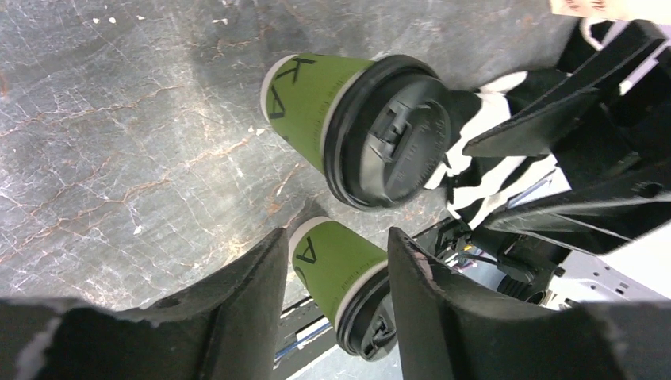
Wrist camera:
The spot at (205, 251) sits 28 centimetres from the camera.
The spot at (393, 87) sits 16 centimetres from the camera.
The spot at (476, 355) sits 5 centimetres from the camera.
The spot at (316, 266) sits 29 centimetres from the camera.
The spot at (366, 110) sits 16 centimetres from the camera.
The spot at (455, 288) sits 8 centimetres from the camera.
